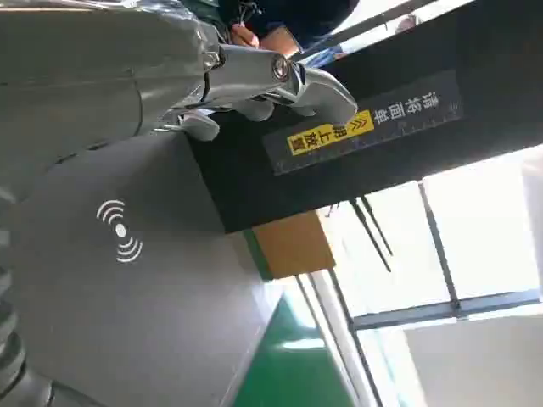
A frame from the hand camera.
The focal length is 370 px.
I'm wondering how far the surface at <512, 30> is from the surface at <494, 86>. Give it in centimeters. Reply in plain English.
The actual distance between the surface at <494, 86> and the surface at <512, 30> is close to 4.7 centimetres.

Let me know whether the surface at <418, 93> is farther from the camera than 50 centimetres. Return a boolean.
false

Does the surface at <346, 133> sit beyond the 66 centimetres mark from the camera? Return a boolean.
false

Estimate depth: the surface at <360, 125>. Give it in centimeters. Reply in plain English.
From where the picture was taken, the surface at <360, 125> is about 37.9 centimetres away.

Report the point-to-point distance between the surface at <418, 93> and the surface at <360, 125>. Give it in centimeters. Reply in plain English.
The distance of the surface at <418, 93> from the surface at <360, 125> is about 6.2 centimetres.

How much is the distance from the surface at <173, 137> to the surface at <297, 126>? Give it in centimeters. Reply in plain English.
A straight line from the surface at <173, 137> to the surface at <297, 126> would be 14.6 centimetres long.

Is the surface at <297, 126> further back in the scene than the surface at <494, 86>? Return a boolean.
true

